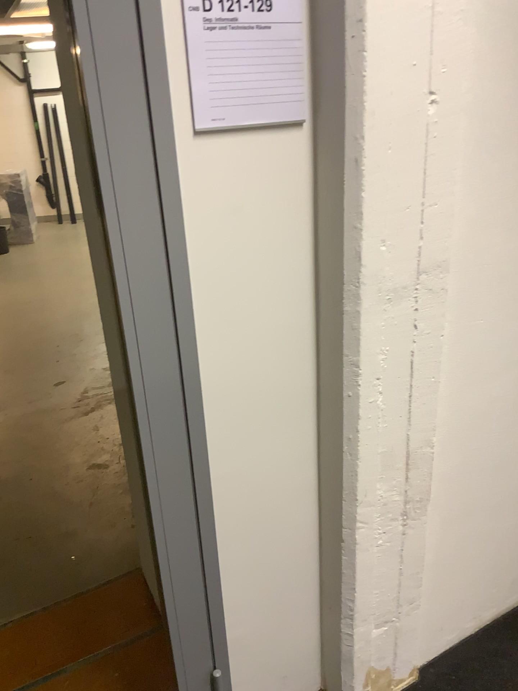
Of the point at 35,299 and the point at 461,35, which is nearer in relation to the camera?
the point at 461,35

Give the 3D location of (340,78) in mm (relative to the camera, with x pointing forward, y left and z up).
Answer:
(961, -137, 435)

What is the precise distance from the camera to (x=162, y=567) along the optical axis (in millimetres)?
1280

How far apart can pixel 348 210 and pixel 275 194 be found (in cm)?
14

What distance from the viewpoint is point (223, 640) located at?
4.54ft

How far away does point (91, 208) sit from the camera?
1022mm

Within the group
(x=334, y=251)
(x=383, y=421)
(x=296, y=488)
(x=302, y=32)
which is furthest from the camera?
(x=296, y=488)

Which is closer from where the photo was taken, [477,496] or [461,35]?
[461,35]

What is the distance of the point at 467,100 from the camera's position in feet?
3.40

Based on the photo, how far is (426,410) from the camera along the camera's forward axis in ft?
4.20

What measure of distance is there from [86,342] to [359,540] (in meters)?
2.35

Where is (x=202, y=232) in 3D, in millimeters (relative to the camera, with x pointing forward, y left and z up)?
(1024, 99, 189)

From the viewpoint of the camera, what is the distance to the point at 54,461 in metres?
3.28

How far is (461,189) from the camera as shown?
1.11 m

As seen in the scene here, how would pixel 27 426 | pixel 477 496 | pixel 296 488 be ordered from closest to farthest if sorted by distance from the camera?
pixel 296 488 < pixel 477 496 < pixel 27 426

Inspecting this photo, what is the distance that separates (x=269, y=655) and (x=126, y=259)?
1112 millimetres

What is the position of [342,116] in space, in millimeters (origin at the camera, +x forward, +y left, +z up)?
(976, -144, 377)

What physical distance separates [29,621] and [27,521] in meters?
0.81

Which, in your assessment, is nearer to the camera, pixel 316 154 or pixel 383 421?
pixel 316 154

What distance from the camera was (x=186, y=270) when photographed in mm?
1028

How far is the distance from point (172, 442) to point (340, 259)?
484 mm

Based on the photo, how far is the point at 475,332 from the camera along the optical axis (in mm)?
1300

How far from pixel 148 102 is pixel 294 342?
21.3 inches
